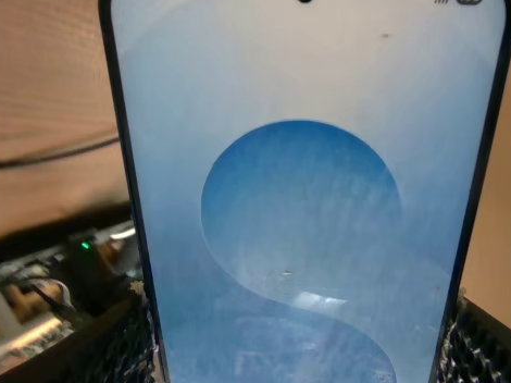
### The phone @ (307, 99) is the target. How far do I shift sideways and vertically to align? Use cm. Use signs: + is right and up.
0.2, 5.7

